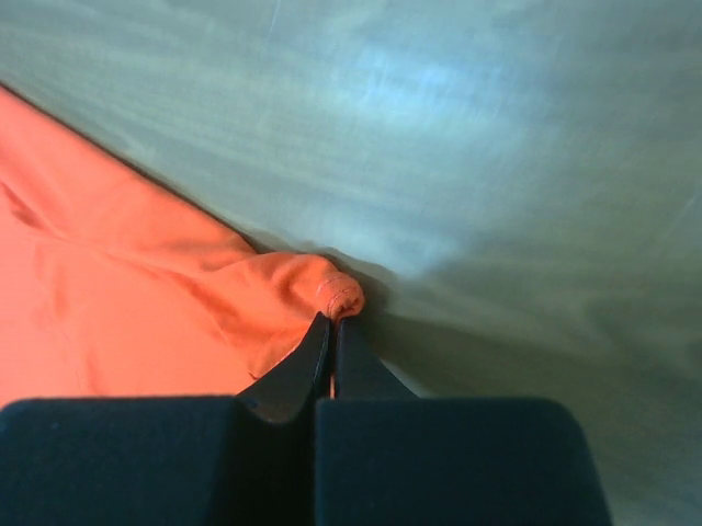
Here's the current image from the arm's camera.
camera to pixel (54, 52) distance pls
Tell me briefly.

From the viewpoint of this photo, pixel (54, 52) is 9 in away.

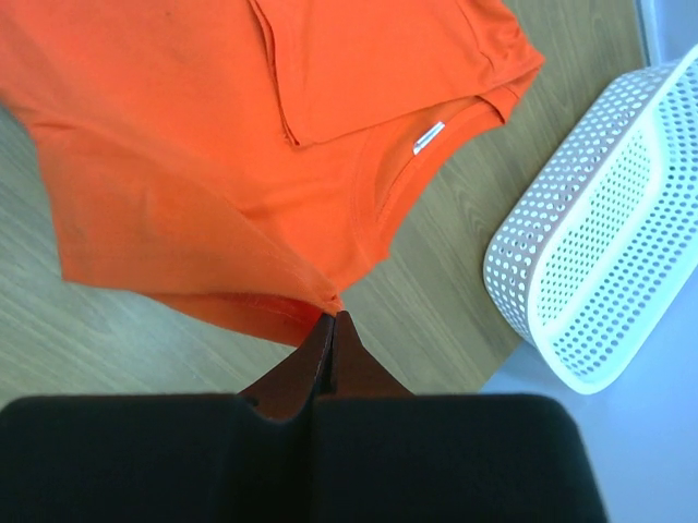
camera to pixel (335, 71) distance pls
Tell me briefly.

From the viewpoint of this photo, pixel (335, 71) is 12 in away.

